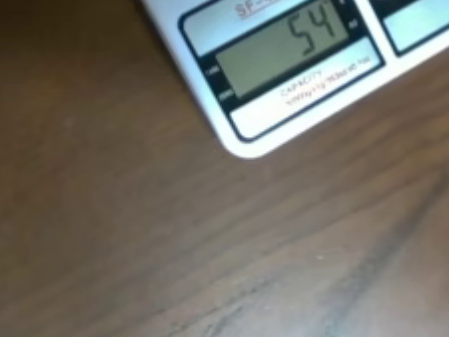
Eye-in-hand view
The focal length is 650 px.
The display near (306, 32) has a depth from the camera of 10.0 inches.
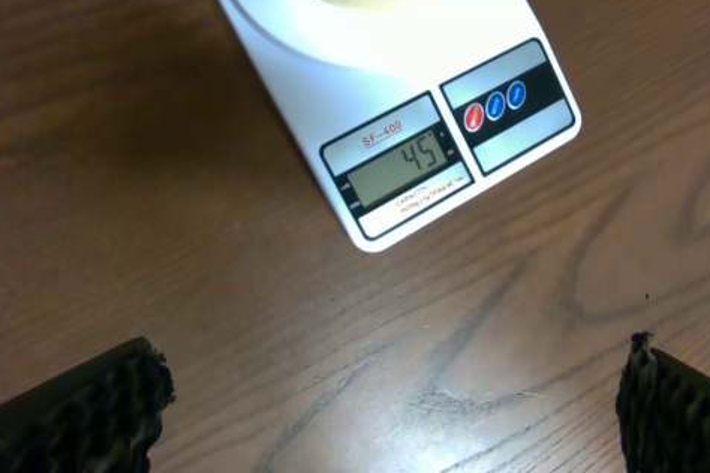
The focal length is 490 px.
The display near (415, 157) has a depth from the camera of 10.0 inches.
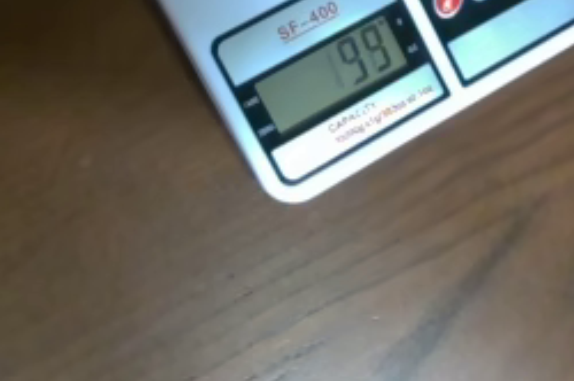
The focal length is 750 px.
The display near (359, 58) has a depth from the camera of 10.0 inches.
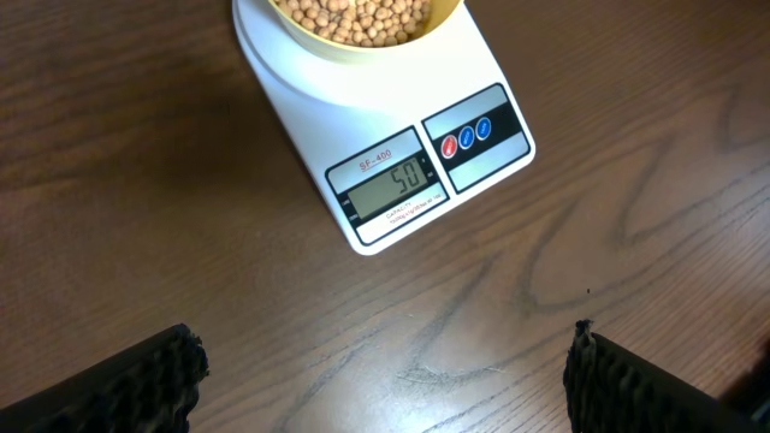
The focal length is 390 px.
The scale near (407, 130) has a depth from the camera of 10.0 inches.
